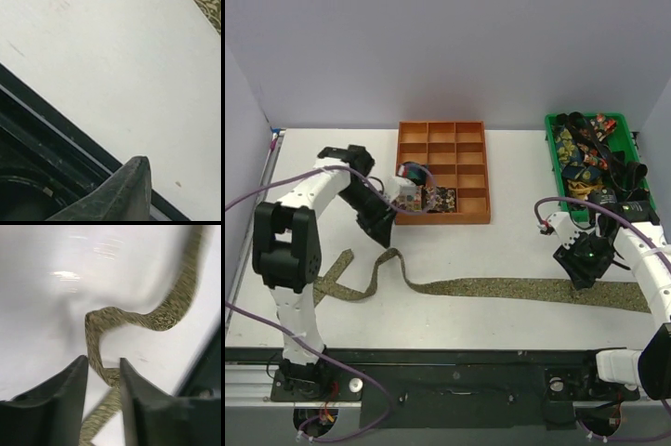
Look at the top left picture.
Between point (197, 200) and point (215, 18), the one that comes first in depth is point (215, 18).
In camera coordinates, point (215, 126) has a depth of 27.3 centimeters.
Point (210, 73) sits 25.2 centimeters from the camera.
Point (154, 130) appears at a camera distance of 28.7 centimeters.
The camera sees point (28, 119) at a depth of 31.1 centimeters.
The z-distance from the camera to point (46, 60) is 27.4 centimeters.
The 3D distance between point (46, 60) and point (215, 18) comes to 10.0 centimeters.
